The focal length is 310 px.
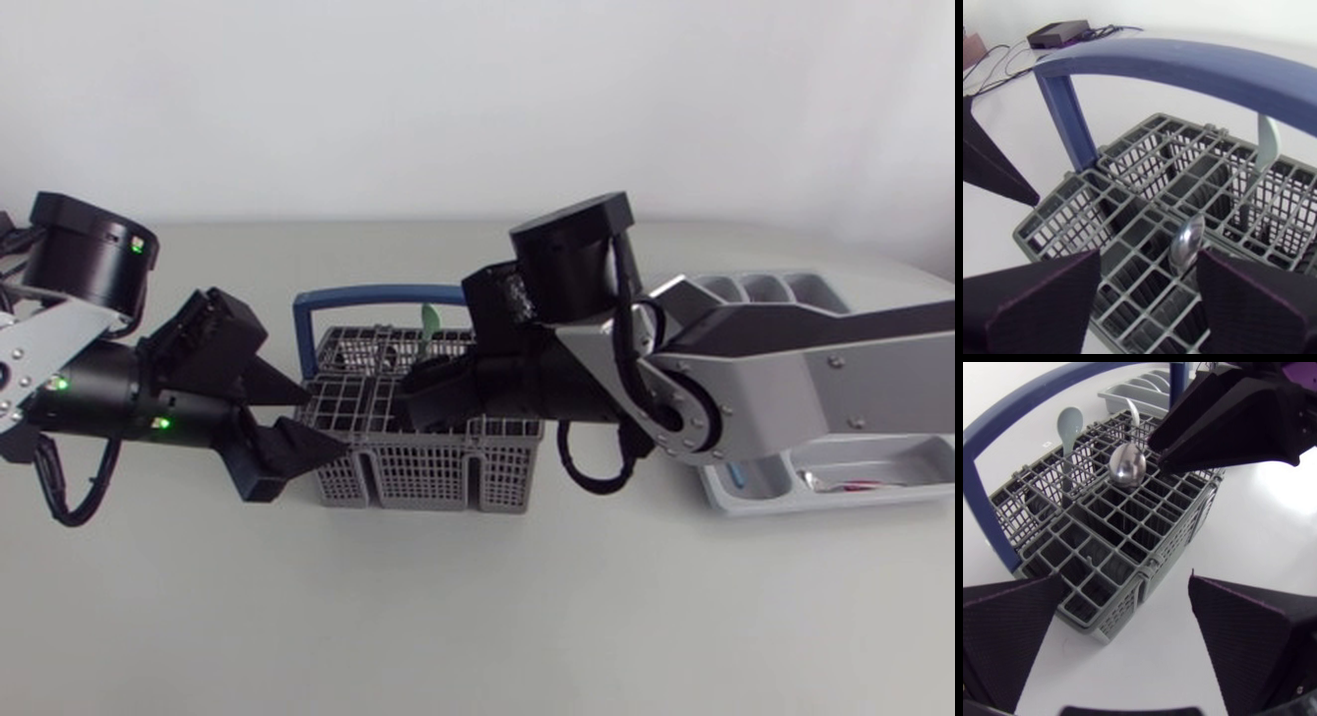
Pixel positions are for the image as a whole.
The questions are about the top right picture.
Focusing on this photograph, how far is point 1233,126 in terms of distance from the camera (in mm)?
399

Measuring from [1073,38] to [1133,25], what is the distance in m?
0.19

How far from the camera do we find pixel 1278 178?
0.17m

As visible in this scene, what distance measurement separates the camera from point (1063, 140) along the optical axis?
19.4 cm

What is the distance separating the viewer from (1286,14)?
51.3cm

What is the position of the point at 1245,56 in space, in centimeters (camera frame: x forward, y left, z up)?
(7.2, -2.7, 3.1)

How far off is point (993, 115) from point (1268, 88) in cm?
71.6

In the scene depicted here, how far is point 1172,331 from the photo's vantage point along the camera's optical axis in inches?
4.88

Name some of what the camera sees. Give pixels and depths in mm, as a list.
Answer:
- metal spoon [1187,238]: 132 mm

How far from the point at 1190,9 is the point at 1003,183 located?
26.73 inches

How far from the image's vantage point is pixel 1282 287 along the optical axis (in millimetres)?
71

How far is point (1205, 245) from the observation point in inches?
5.85

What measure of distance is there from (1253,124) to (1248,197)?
0.26 meters

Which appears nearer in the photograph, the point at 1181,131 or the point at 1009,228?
the point at 1181,131

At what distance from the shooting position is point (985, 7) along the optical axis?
1433 millimetres

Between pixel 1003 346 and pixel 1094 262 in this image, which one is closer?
pixel 1003 346

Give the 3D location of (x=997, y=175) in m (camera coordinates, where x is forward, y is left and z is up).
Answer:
(0.174, 0.086, 0.001)

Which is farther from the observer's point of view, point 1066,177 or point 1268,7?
point 1268,7
